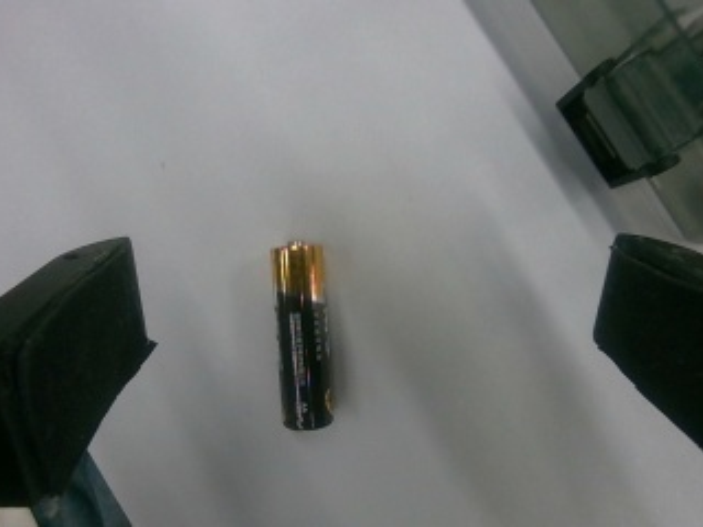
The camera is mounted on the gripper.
**i need the depth for the surface at (207, 157)
In meters, please.**
The depth at the surface at (207, 157) is 0.138 m.

**Are the camera and the battery near (306, 334) less than 0.067 m apart? Return a boolean.**
false

**Please compute the straight-line distance between the battery near (306, 334) and the surface at (495, 88). In meters, please.**
Measured in 3D, the distance from the battery near (306, 334) to the surface at (495, 88) is 0.083 m.

**I want to know how far the surface at (227, 345) is from the camera. In meters, please.**
The distance between the camera and the surface at (227, 345) comes out to 0.140 m.

**What's the depth of the surface at (495, 88) in this frame? In meters, please.**
From where the picture was taken, the surface at (495, 88) is about 0.130 m away.

